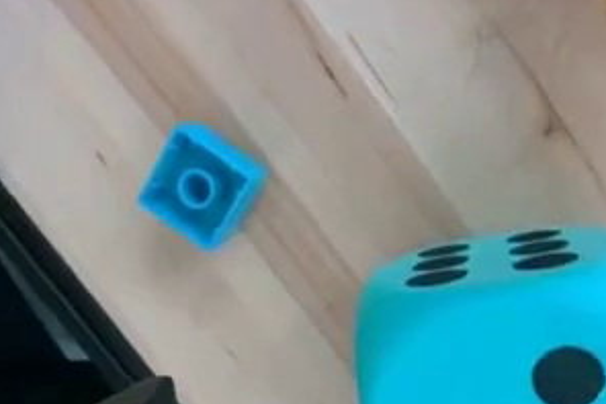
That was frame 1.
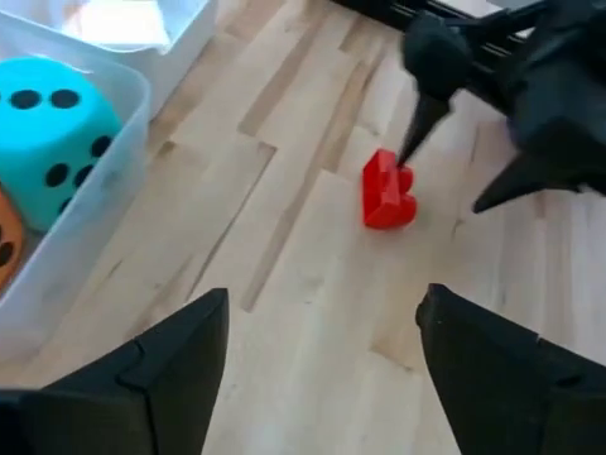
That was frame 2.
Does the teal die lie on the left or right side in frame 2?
left
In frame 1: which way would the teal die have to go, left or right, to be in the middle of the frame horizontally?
left
